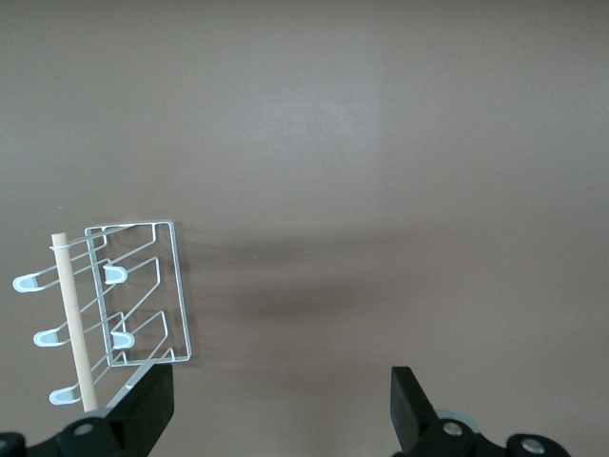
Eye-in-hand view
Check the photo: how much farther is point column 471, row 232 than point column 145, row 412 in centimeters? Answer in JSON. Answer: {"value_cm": 44.1}
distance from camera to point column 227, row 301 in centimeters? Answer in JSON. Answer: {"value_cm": 58.3}
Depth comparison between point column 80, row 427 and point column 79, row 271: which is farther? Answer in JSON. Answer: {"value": "point column 79, row 271"}
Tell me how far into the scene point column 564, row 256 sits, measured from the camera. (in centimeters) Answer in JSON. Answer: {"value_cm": 57.5}
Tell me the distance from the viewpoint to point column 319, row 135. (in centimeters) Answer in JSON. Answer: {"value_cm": 53.8}
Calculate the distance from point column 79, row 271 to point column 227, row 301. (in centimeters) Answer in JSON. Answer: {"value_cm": 22.6}
